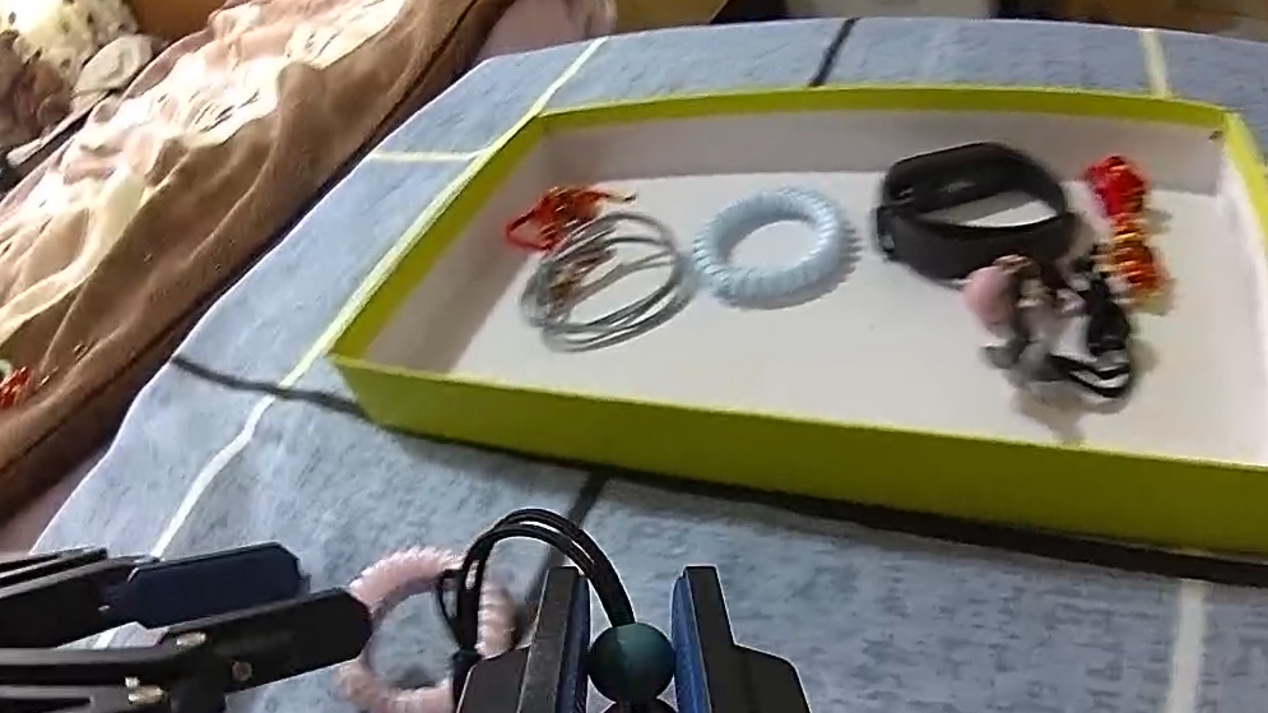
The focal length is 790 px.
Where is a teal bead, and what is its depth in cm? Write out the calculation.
Pixel: (631, 658)
Opposite edges: (630, 621), (630, 702)
Size in pixels = 702 - 621 = 81 px
Physical size ≈ 1.2 cm
Depth = focal length · physical size / size in pixels = 790 · 1.2 / 81 = 11.7 cm
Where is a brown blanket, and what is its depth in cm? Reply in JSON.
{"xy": [87, 273], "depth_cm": 65.4}
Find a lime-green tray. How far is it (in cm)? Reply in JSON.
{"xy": [1057, 481], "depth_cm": 14.4}
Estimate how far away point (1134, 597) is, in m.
0.141
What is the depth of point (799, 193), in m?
0.261
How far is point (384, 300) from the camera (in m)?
0.261
